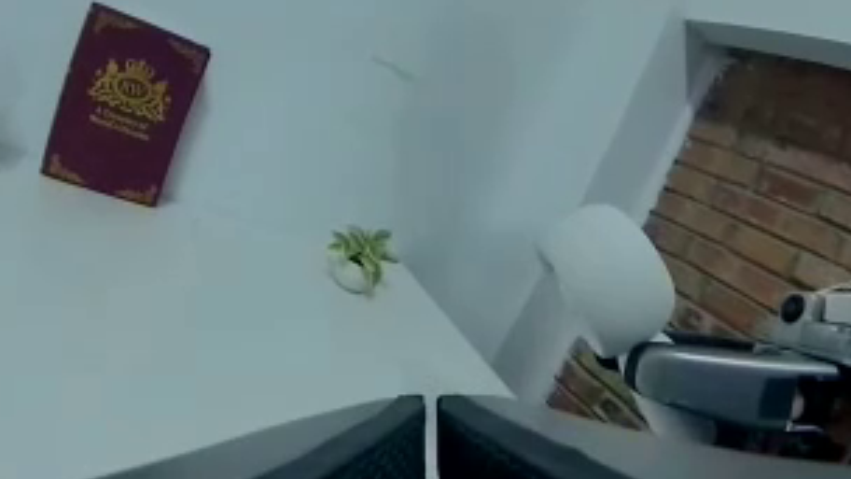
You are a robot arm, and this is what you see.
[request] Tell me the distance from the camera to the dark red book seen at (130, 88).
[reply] That's 44.6 centimetres.
